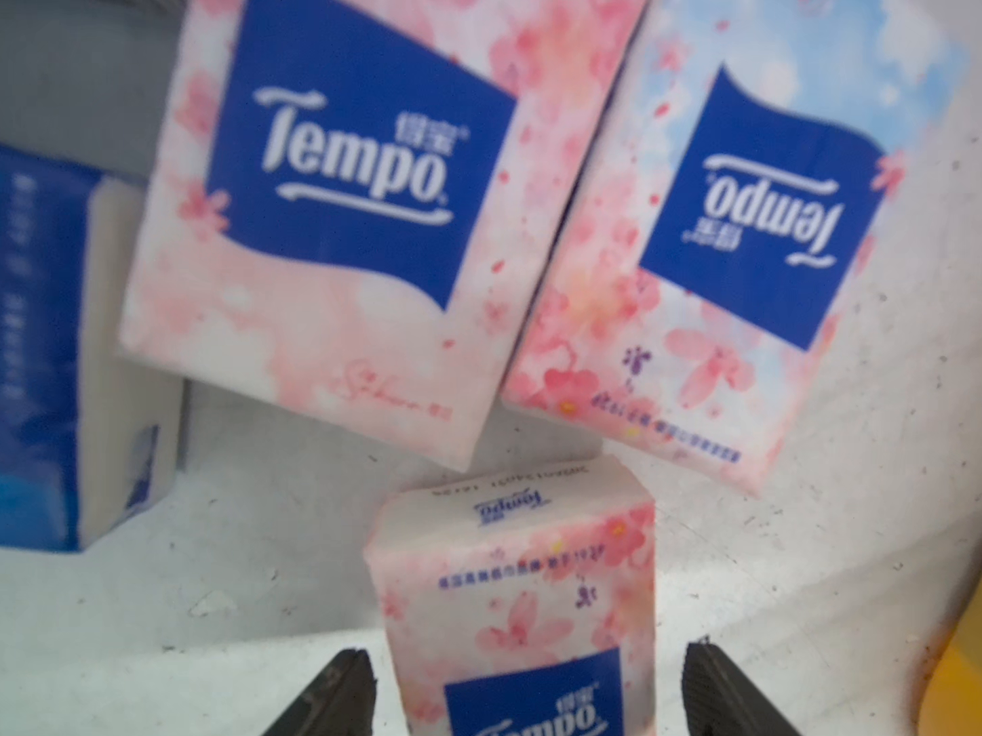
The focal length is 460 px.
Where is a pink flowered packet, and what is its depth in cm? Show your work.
Position in the image: (513, 564)
Opposite edges: (388, 636), (654, 633)
Apparent span = √((654 - 388)² + (636 - 633)²) = 266 px
Real span ≈ 4.3 cm
Distance from the camera = focal length · real span / apparent span = 460 · 4.3 / 266 = 7.4 cm
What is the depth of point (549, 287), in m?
0.066
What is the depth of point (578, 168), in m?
0.063
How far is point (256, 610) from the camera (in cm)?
9.9
